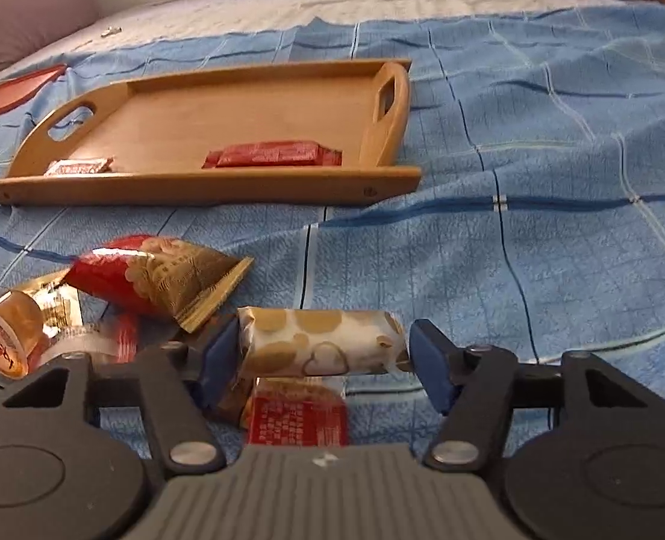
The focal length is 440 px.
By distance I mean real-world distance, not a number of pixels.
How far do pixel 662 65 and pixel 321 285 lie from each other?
54.9 centimetres

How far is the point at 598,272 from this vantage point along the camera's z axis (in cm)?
20.3

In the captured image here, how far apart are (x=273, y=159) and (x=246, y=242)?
8.0 cm

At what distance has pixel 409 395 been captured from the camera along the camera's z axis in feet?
0.557

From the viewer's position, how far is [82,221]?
29.1 centimetres

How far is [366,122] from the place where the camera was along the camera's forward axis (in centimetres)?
35.2

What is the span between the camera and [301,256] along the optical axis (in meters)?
0.229

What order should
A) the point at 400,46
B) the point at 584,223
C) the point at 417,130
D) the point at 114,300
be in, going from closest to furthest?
the point at 114,300 < the point at 584,223 < the point at 417,130 < the point at 400,46

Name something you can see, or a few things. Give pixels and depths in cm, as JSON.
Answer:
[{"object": "jelly cup", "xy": [0, 332], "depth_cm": 16.9}]

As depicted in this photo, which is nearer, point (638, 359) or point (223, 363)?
point (223, 363)

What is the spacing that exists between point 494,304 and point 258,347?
0.116m

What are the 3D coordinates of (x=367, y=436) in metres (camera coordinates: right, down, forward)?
(0.013, 0.062, 0.159)

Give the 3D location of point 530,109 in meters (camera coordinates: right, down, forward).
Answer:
(0.176, -0.137, 0.352)

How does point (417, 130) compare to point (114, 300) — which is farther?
point (417, 130)

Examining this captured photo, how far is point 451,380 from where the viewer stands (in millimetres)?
92

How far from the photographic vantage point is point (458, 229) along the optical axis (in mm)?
230

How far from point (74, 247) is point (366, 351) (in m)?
0.229

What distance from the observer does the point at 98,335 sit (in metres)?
0.180
